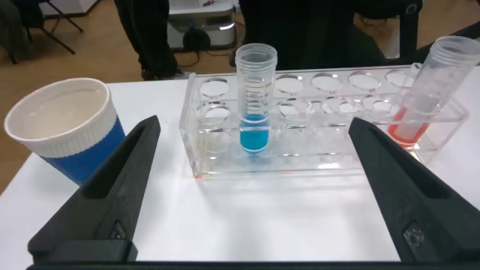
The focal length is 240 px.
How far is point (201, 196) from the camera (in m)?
0.232
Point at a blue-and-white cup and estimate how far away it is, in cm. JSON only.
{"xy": [62, 120], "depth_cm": 21.7}
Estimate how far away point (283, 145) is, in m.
0.247
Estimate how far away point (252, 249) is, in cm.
19.8
